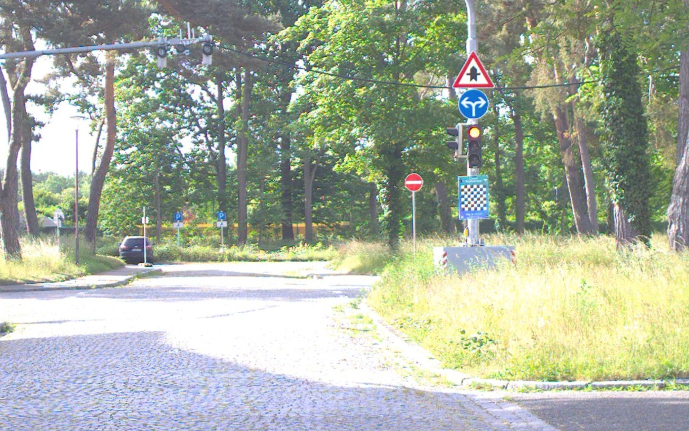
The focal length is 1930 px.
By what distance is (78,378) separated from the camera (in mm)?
19520

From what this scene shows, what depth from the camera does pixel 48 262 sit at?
60237 millimetres

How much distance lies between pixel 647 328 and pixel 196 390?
499cm

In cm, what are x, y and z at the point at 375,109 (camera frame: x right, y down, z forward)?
(105, -357, 6564)

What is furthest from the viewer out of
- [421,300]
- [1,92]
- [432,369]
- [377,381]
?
[1,92]

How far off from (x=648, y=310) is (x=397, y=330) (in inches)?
384

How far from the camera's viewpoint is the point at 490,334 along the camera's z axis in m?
21.7

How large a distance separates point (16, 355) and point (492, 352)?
651 cm

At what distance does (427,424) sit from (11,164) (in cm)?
4788

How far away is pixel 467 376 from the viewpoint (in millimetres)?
20192

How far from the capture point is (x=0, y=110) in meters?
61.6

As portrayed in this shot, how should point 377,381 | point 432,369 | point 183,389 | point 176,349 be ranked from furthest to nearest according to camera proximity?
1. point 176,349
2. point 432,369
3. point 377,381
4. point 183,389

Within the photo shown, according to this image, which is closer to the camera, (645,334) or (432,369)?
(645,334)

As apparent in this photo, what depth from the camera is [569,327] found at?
65.8 feet

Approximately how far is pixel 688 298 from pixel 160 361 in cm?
614

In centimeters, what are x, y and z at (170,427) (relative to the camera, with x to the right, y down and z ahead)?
(-131, 159, 1451)

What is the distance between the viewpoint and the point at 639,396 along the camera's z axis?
57.9 feet

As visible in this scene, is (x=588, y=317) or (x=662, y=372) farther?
(x=588, y=317)

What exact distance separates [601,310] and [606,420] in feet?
25.2

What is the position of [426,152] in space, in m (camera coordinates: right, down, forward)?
(2.90, -2.22, 68.54)

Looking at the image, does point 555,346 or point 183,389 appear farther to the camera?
point 555,346

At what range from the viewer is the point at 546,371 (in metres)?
19.3

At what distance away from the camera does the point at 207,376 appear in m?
19.3
